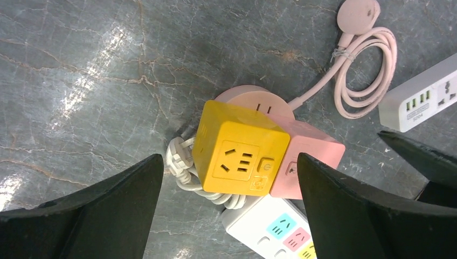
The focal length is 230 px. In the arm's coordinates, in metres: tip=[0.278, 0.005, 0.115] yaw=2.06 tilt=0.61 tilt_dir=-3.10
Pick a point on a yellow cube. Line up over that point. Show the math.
Yellow cube: at (242, 141)
Going straight down, the gripper lands at: (221, 147)
Error right in the picture ≈ 0.016 m
Error up in the picture ≈ 0.003 m
Picture right, in the arm's axes = (cos(yaw), sin(yaw)) = (cos(2.06), sin(2.06)) = (-0.470, 0.883)
Picture up, in the arm's axes = (-sin(yaw), cos(yaw)) = (-0.883, -0.470)
Move = error right · picture right + error up · picture up = 0.016 · (-0.470, 0.883) + 0.003 · (-0.883, -0.470) = (-0.010, 0.013) m
Target = tip + move = (0.278, 0.005) + (-0.010, 0.013) = (0.268, 0.018) m
Distance to move = √((-0.010)² + 0.013²) = 0.016 m
Lined up before the move (within 0.02 m)? 0.016 < 0.02, so yes
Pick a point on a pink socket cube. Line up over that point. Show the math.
Pink socket cube: at (311, 142)
Going straight down, the gripper lands at: (221, 147)
Error right in the picture ≈ 0.076 m
Error up in the picture ≈ -0.006 m (measured in the arm's xy plane; from this camera angle, the point appears above the landing spot)
Picture right, in the arm's axes = (cos(yaw), sin(yaw)) = (cos(2.06), sin(2.06)) = (-0.470, 0.883)
Picture up, in the arm's axes = (-sin(yaw), cos(yaw)) = (-0.883, -0.470)
Move = error right · picture right + error up · picture up = 0.076 · (-0.470, 0.883) + (-0.006) · (-0.883, -0.470) = (-0.030, 0.070) m
Target = tip + move = (0.278, 0.005) + (-0.030, 0.070) = (0.248, 0.075) m
Distance to move = √((-0.030)² + 0.070²) = 0.076 m
Lined up before the move (within 0.02 m)? 0.076 ≥ 0.02, so no
